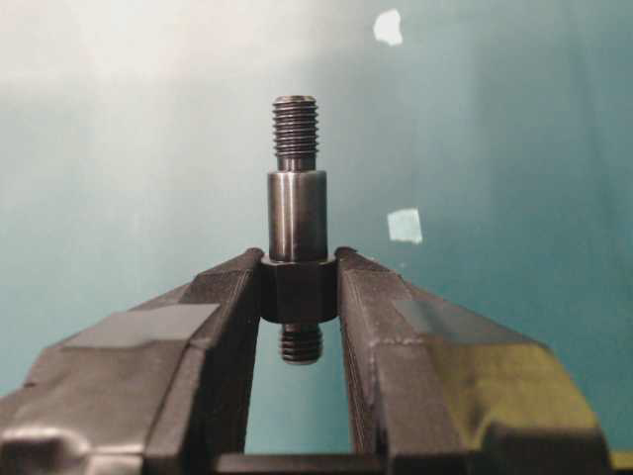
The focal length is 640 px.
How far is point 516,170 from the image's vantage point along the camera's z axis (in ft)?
0.81

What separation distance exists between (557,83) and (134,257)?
0.593 feet

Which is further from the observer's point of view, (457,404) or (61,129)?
(61,129)

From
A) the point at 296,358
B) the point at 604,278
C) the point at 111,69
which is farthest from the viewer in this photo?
the point at 111,69

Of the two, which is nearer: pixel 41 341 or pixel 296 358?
pixel 296 358

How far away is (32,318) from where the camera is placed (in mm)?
241

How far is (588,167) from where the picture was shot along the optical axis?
0.798 feet

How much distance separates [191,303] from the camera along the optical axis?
0.345 ft

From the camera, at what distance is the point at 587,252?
23.1cm

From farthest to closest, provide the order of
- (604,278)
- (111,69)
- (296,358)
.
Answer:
(111,69)
(604,278)
(296,358)

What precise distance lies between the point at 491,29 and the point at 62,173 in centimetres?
18.7

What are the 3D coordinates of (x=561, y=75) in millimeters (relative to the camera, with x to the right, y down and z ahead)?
(100, -69, 259)

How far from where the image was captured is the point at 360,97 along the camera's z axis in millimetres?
263

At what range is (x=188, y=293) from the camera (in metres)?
0.11

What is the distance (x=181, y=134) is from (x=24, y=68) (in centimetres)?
8.3

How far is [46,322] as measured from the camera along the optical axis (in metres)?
0.24

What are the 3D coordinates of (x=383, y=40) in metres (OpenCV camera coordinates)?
(0.030, -0.088, 0.272)

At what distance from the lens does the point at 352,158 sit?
253mm

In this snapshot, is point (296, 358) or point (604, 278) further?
point (604, 278)

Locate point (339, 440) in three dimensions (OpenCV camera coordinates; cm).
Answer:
(0.9, 6.5, 21.4)

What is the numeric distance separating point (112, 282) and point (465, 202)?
137 millimetres

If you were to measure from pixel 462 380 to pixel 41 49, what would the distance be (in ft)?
0.90
